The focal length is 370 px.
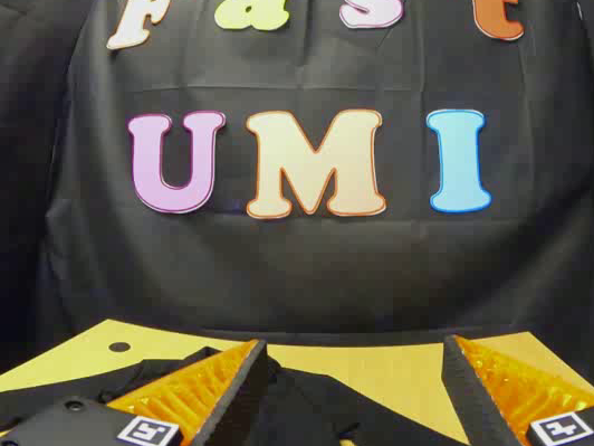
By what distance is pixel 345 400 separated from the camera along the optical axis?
0.567 m

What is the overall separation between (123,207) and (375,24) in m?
0.952

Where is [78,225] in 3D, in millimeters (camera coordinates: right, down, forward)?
(-662, 15, 967)

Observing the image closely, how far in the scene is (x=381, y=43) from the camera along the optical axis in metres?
0.929

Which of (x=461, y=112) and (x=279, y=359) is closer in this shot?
(x=279, y=359)

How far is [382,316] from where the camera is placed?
939 mm

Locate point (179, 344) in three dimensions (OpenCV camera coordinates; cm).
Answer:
(-28.7, 32.6, 80.1)

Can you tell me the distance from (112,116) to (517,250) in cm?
126.3

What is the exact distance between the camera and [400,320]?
3.075ft

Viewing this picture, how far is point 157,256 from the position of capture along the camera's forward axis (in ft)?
3.182

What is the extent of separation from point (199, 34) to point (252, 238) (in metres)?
0.732

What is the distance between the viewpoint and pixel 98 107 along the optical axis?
966 mm

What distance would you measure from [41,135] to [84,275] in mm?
522

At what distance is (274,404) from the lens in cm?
54.0

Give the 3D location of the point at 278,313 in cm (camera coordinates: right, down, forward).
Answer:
(-5.3, 27.2, 95.8)

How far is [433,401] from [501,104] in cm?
87.9

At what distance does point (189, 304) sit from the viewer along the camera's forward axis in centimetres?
97.0

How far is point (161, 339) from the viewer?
2.701ft

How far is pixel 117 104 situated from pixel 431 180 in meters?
0.955

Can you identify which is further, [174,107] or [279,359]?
[174,107]
